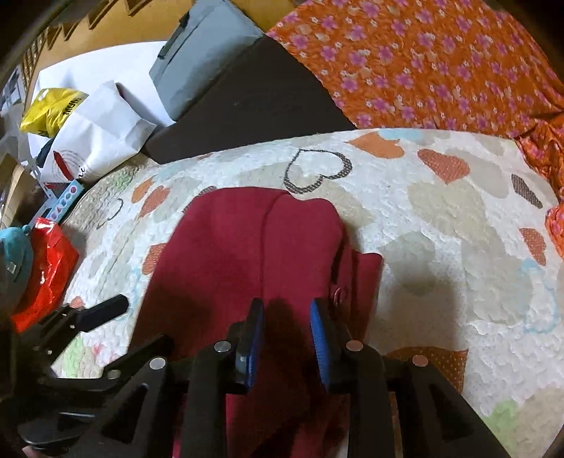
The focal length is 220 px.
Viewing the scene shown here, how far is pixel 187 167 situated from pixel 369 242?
1.489 ft

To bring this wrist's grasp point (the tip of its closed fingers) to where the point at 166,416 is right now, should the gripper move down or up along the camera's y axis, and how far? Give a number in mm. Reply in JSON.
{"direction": "down", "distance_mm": 17}

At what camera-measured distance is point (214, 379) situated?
0.196 ft

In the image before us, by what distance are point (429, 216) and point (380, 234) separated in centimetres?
6.9

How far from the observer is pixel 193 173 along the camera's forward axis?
42.5 cm

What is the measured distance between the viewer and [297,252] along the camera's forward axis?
149 millimetres

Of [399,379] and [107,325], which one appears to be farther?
[107,325]

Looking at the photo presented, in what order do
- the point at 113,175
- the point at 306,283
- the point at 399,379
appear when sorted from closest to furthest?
the point at 399,379, the point at 306,283, the point at 113,175

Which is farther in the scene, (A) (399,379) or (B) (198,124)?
(B) (198,124)

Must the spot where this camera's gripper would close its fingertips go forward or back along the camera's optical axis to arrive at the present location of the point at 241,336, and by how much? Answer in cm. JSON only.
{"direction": "back", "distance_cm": 4.2}

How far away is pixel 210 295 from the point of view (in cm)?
15.9

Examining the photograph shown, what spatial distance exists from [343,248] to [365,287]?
0.04 m

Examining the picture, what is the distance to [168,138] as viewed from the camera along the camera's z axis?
1.718 feet

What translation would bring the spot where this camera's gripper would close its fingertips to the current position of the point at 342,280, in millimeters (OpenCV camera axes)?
(38, -16, 11)

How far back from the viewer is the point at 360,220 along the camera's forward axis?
0.23 meters

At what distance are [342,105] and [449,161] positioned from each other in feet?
0.77

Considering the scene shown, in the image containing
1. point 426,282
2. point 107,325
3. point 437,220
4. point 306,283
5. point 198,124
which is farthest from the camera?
point 198,124

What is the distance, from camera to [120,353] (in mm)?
197

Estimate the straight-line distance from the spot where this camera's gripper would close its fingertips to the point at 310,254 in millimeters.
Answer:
39

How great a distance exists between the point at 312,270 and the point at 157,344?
111mm

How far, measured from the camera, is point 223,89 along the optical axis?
0.38 m

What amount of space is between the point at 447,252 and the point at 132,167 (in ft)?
2.79

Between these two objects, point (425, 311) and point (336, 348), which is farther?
point (425, 311)

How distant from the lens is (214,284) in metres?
0.16

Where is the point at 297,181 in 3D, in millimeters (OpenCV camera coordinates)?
(20, -98, 303)

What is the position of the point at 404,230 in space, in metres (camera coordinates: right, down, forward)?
(0.130, -0.020, 0.207)

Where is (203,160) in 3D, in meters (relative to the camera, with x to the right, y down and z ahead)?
(-0.194, -0.215, 0.468)
